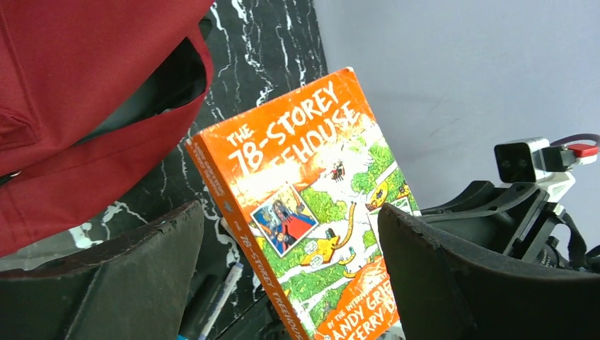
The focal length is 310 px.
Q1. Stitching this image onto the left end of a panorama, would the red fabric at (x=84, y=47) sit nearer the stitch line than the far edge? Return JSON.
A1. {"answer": "no"}

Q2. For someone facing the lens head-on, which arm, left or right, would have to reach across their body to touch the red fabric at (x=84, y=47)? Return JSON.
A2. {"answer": "left"}

